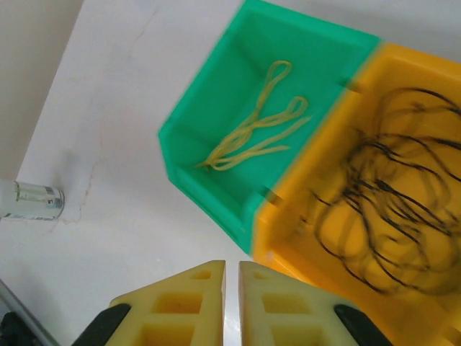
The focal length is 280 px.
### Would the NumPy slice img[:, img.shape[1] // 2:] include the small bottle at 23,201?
no

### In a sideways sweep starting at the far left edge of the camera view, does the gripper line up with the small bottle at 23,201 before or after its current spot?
before

